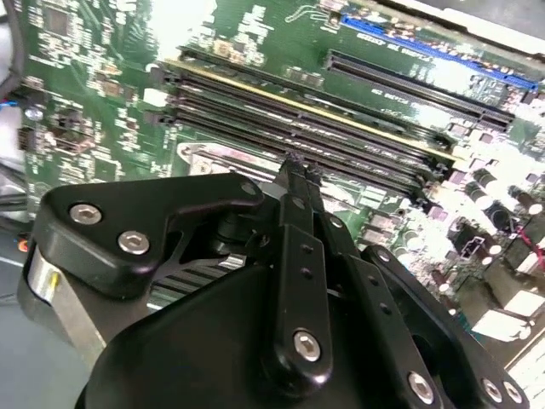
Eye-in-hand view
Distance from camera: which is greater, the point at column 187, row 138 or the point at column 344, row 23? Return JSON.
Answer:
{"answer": "point at column 187, row 138"}
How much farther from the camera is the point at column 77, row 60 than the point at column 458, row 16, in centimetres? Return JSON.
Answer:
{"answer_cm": 8.6}
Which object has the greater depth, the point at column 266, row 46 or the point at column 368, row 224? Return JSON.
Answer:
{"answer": "point at column 368, row 224"}
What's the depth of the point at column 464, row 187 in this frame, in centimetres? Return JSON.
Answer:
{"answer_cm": 17.9}
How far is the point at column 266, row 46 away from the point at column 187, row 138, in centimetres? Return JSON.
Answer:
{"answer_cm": 6.4}
